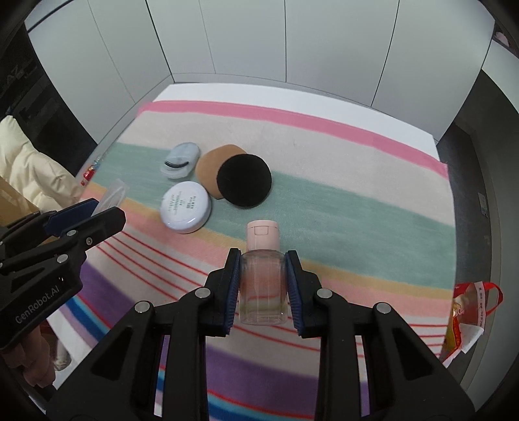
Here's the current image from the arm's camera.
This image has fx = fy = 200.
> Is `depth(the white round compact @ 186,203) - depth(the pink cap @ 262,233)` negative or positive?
positive
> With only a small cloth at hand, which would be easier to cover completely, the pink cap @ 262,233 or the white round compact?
the pink cap
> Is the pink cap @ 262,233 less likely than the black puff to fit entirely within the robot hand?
no
